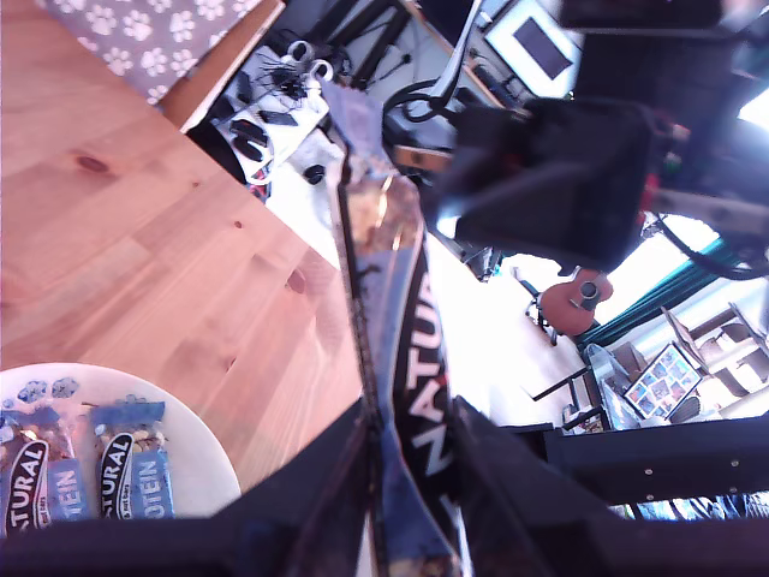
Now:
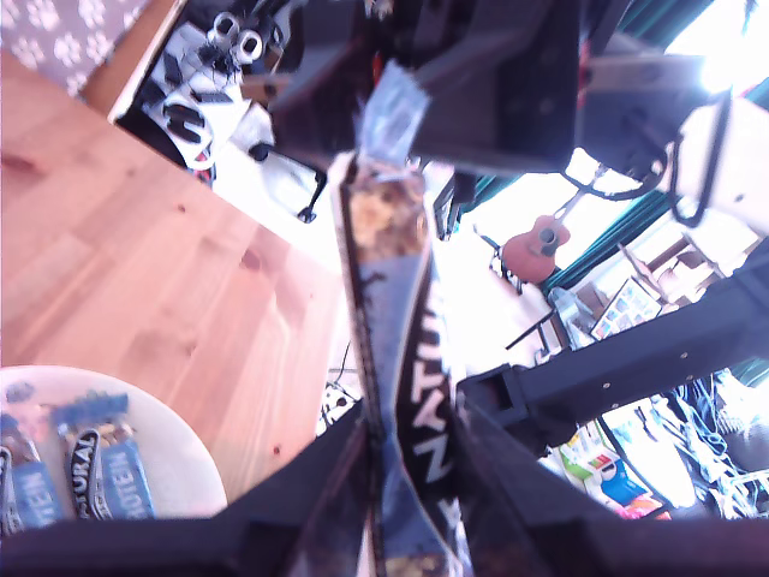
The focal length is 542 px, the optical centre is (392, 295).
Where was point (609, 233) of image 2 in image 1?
[653, 295]
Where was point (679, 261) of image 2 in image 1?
[723, 332]
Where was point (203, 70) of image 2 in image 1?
[273, 91]
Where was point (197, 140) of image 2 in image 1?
[259, 157]
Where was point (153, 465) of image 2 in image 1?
[179, 477]
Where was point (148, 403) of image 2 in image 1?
[182, 413]
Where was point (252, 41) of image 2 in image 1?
[323, 68]
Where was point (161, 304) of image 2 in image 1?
[207, 316]
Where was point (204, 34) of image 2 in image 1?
[279, 58]
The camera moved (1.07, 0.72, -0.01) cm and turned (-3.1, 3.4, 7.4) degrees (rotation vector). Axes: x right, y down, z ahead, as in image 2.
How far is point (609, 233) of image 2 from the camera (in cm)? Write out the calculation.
In image 1: (653, 295)
Lens distortion: small
With the camera's turn undone = (653, 295) rotated by (3.1, -3.4, -7.4) degrees = (611, 235)
Shift in x = 611 - 609 = 2 px, too small to triangulate
Depth by eye ≈ 253.3 cm
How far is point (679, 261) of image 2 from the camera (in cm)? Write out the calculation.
In image 1: (723, 332)
Lens distortion: small
With the camera's turn undone = (723, 332) rotated by (3.1, -3.4, -7.4) degrees = (680, 263)
Shift in y = 263 - 261 = 2 px, too small to triangulate
Depth by eye ≈ 230.6 cm
